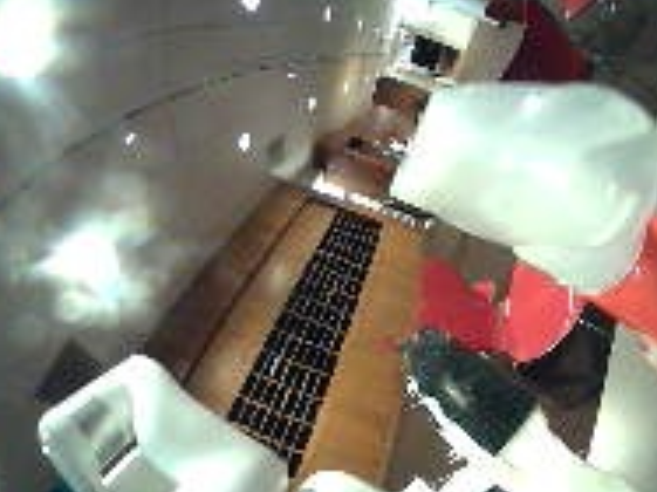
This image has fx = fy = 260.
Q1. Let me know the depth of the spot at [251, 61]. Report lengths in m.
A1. about 2.77 m

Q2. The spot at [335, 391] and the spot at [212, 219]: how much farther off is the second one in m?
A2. about 0.72 m

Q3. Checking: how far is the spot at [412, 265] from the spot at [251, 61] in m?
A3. about 3.46 m

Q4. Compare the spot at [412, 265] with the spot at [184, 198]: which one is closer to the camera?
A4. the spot at [184, 198]

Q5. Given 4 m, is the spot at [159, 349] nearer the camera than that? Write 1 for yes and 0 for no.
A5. 1

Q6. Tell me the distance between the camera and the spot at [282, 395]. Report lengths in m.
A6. about 2.60 m

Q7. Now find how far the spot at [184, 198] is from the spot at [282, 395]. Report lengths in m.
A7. about 2.38 m

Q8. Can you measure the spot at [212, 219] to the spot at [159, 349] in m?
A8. about 1.70 m

